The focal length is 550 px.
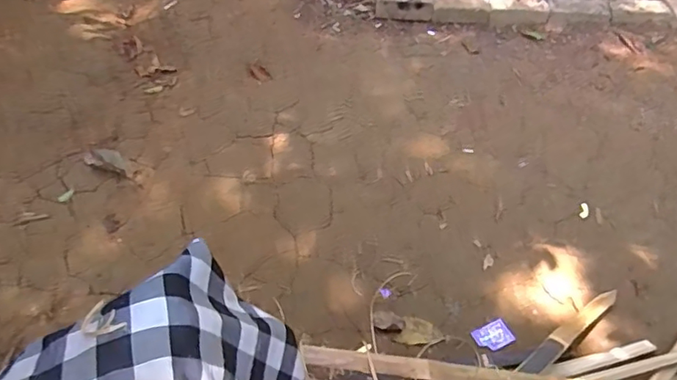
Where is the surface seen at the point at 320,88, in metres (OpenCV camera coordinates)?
(-0.058, -0.329, 1.762)

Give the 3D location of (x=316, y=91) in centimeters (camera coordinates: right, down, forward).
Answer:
(-7.0, -31.8, 175.6)

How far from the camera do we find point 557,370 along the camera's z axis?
1.066 meters

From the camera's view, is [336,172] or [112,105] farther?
[112,105]

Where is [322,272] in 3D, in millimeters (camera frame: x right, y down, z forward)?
(-38, 198, 1305)

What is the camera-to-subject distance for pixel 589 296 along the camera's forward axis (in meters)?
1.238

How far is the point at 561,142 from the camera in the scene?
61.54 inches

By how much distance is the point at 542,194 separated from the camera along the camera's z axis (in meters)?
1.453

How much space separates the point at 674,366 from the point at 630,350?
0.083m

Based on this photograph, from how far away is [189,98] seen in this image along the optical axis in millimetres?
1805

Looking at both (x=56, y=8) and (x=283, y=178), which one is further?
(x=56, y=8)

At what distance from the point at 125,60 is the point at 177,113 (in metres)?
0.403

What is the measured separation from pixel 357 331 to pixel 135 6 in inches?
68.86

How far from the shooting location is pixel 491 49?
1.865 meters

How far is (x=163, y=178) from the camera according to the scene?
1569 millimetres

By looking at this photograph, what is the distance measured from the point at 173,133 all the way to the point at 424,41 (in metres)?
0.919

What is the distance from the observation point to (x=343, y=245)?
1361 mm

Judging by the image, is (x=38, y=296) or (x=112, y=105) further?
(x=112, y=105)

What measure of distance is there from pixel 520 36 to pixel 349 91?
660 mm

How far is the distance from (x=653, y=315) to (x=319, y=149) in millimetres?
937

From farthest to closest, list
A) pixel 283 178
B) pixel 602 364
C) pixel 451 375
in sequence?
1. pixel 283 178
2. pixel 602 364
3. pixel 451 375

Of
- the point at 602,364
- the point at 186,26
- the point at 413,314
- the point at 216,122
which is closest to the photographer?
the point at 602,364

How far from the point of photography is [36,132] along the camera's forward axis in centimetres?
170.3
